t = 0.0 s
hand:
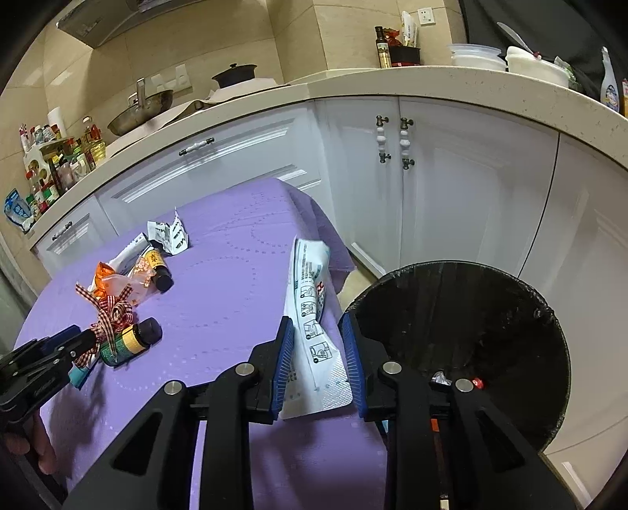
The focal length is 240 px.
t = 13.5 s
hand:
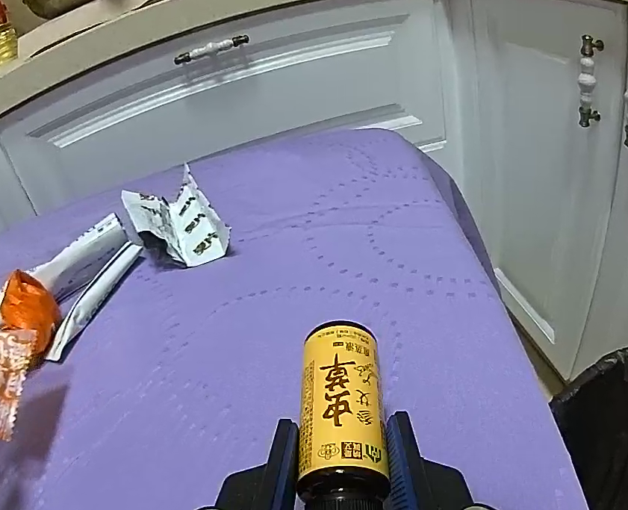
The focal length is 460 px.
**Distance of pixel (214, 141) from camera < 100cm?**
yes

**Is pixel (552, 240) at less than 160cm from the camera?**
yes

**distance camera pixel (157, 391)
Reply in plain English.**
Approximately 19.7cm.

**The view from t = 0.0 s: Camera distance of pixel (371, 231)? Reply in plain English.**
Depth: 80.3cm.

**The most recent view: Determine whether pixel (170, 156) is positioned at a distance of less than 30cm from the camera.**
no

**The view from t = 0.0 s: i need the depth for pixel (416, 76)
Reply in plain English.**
About 30.7cm.

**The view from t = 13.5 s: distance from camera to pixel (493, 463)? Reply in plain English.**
Its depth is about 13.7cm.

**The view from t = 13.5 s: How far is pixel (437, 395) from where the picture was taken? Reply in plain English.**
That's 16.5cm.

